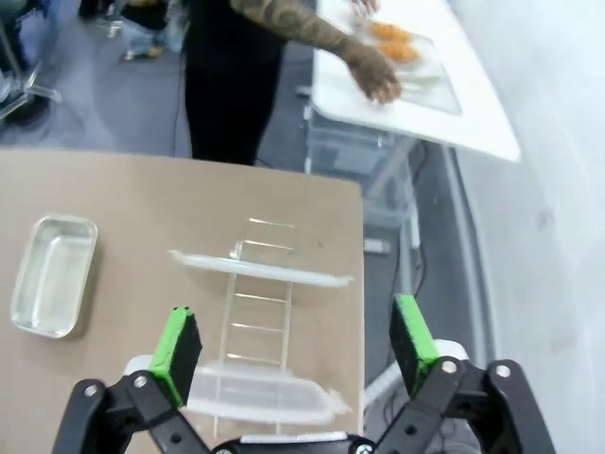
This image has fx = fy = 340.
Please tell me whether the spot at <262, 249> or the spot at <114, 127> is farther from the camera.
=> spot at <114, 127>
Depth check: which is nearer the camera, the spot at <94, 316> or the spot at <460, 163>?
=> spot at <94, 316>
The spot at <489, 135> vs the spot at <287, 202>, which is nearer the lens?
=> spot at <287, 202>
